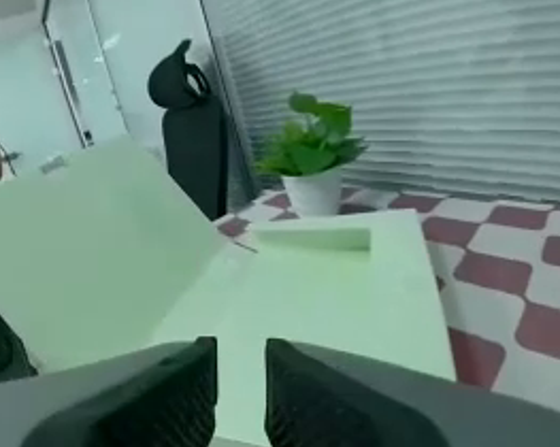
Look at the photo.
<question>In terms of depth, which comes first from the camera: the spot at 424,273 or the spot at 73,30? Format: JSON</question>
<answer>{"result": "spot at 424,273"}</answer>
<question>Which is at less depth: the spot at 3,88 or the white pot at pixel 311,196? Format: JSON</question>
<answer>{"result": "white pot at pixel 311,196"}</answer>
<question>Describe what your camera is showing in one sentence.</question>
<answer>Your dark gripper fingers are in front of an open pale green box-like object on a checkered tabletop, with a potted plant, a black chair and window blinds behind it.</answer>
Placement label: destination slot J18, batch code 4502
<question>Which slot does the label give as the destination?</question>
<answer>Slot J18</answer>
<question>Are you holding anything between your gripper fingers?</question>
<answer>No, nothing is between them.</answer>
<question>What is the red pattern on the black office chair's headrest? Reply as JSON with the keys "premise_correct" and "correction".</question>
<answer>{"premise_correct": false, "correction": "The chair's headrest is plain black, with no red pattern."}</answer>
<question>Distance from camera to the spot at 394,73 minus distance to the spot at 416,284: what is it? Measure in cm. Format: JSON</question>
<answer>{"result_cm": 25.2}</answer>
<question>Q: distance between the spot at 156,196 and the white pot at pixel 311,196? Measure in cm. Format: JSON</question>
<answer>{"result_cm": 25.3}</answer>
